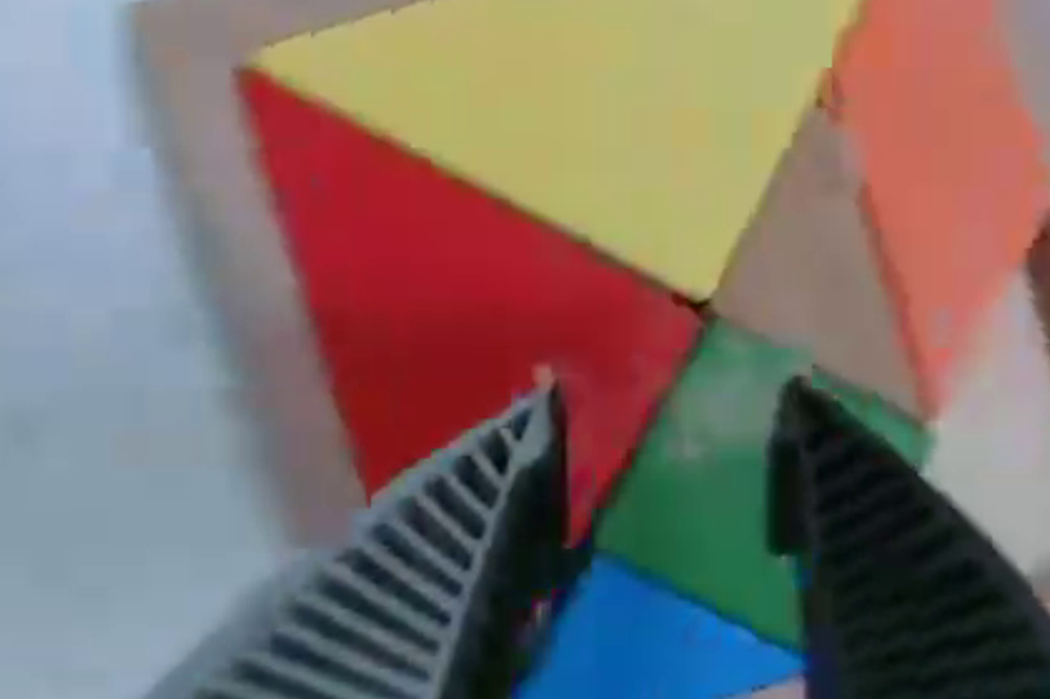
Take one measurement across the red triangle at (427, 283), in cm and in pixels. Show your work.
Actual span ≈ 3.5 cm
Edge pixels: (349, 432), (477, 190)
Span in the image = √((477 − 349)² + (432 − 190)²) = 274 px
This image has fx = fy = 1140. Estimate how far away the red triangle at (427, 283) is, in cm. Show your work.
Depth = focal length × actual span ÷ span in the image = 1140 × 3.5 ÷ 274 = 14.6 cm
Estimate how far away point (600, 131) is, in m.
0.143
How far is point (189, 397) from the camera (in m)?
0.150
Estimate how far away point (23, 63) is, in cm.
14.6
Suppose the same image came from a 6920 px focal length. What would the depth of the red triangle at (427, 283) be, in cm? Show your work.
Depth = focal length × actual span ÷ span in the image = 6920 × 3.5 ÷ 274 = 88.4 cm
